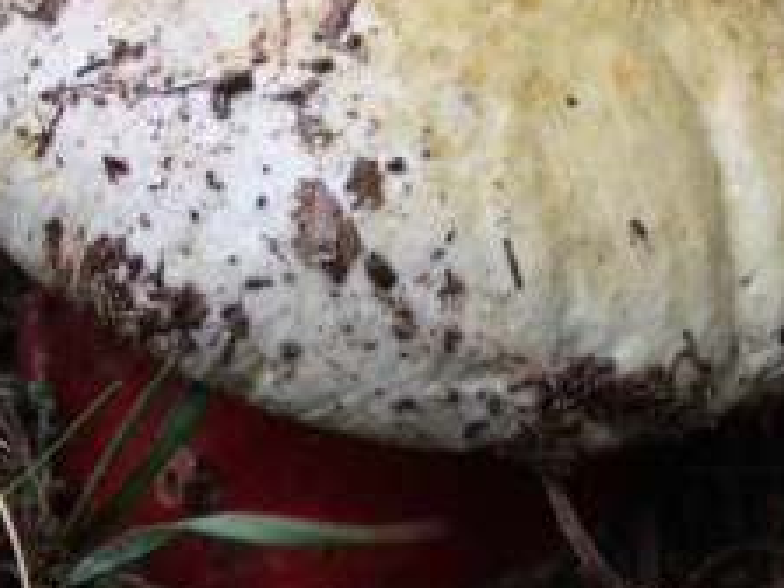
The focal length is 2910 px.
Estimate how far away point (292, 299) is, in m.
0.364
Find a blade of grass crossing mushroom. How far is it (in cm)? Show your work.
Pixel: (236, 533)
Edge pixels: (64, 572), (428, 523)
Apparent size = √((428 - 64)² + (572 - 523)²) = 367 px
Physical size ≈ 4.4 cm
Depth = focal length · physical size / apparent size = 2910 · 4.4 / 367 = 34.9 cm
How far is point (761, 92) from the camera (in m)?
0.394
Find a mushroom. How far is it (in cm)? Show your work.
Pixel: (292, 481)
Edge pixels: (26, 376), (523, 565)
Apparent size = √((523 - 26)² + (565 - 376)²) = 532 px
Physical size ≈ 7.6 cm
Depth = focal length · physical size / apparent size = 2910 · 7.6 / 532 = 41.6 cm
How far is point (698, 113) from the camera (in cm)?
38.8
